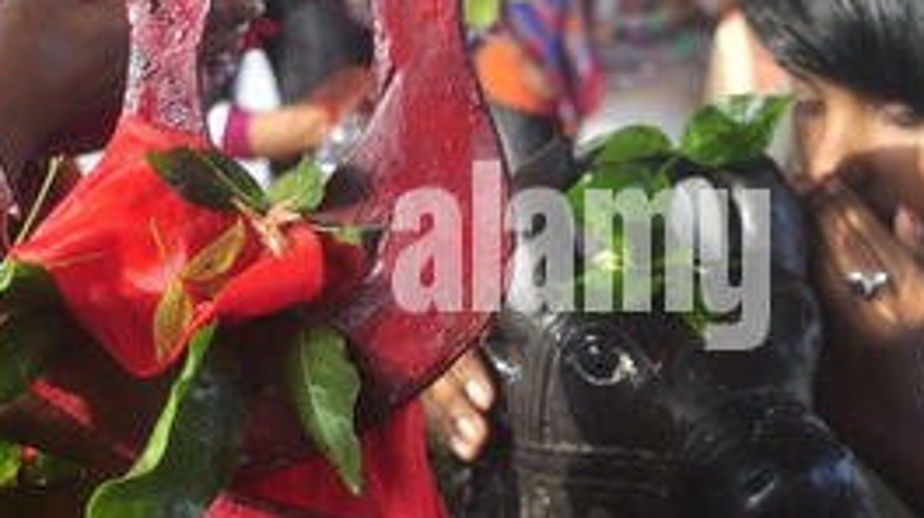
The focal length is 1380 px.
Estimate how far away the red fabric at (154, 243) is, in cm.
59.7
